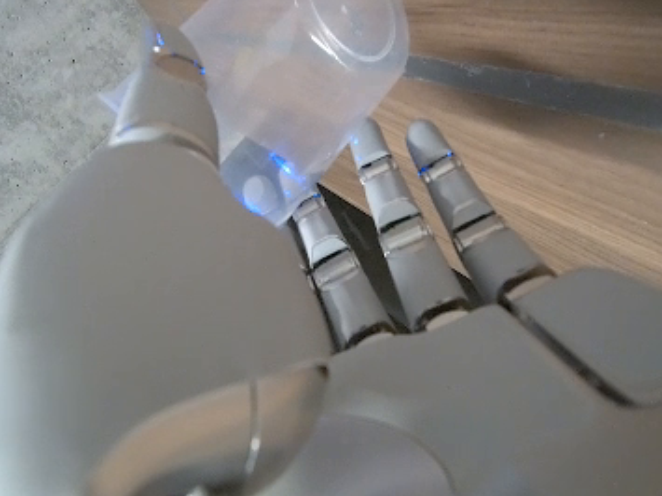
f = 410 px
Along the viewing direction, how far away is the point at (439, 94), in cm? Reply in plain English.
The distance between the lens and the point at (439, 94) is 27.3 cm.
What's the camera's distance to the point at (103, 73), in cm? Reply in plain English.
The point at (103, 73) lies at roughly 74.2 cm from the camera.
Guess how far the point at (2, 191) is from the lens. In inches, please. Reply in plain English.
The estimated depth of the point at (2, 191) from the camera is 28.3 in.
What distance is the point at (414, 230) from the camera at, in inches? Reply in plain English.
The point at (414, 230) sits 5.1 in from the camera.
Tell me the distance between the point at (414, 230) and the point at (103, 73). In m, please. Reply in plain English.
The distance from the point at (414, 230) to the point at (103, 73) is 0.813 m.
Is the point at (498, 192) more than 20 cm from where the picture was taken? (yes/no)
Yes
